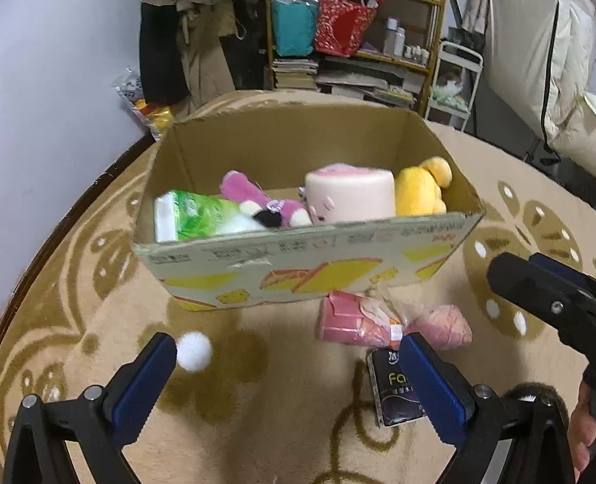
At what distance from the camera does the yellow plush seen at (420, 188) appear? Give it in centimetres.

19.2 centimetres

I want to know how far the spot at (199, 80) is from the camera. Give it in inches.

37.0 inches

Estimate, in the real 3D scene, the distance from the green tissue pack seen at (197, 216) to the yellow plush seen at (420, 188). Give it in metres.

0.168 metres

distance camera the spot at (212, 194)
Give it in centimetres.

29.8 centimetres

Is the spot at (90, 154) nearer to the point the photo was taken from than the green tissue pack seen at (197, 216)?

no

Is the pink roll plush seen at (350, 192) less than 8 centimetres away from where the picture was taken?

no

